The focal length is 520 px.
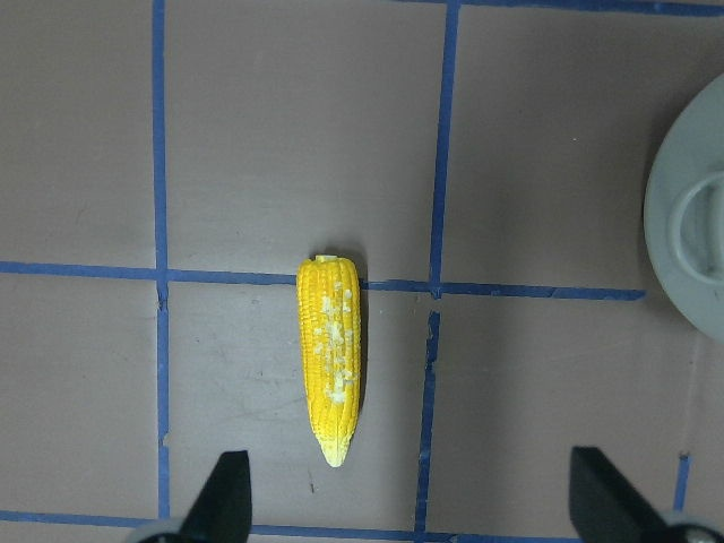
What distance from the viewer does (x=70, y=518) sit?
0.491 m

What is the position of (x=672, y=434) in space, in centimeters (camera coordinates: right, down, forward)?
(27.9, 14.7, 47.5)

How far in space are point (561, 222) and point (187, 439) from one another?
15.13 inches

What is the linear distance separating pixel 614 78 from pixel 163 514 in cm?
55.3

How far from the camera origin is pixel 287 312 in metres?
0.461

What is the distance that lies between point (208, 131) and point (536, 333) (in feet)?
1.082

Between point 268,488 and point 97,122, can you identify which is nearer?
point 97,122

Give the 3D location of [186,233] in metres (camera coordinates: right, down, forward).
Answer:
(-0.154, -0.034, 0.450)

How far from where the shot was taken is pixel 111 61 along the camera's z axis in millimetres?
429

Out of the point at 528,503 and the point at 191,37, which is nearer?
the point at 191,37

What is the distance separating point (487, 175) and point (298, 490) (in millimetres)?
330

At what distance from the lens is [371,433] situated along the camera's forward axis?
18.78 inches

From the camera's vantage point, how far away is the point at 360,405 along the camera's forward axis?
0.473m

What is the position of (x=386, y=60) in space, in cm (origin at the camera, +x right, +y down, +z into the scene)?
(1.7, -17.4, 42.7)

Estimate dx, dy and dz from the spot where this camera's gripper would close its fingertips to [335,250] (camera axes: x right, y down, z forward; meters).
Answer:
(-0.038, -0.077, 0.292)

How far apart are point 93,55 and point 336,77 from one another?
7.86 inches

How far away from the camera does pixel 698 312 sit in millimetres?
412

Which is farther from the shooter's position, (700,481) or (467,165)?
(700,481)

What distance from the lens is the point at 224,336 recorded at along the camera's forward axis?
1.522ft

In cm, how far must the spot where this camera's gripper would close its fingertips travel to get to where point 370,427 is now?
32.6

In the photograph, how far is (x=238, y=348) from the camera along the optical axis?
0.466 metres

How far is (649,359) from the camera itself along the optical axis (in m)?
0.464

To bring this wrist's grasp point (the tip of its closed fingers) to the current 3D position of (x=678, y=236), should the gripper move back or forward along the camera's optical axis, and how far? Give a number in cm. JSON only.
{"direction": "forward", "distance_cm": 19.3}

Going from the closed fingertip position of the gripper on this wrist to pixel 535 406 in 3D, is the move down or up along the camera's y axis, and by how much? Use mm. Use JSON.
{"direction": "down", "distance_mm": 62}

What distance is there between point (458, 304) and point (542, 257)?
8.2cm
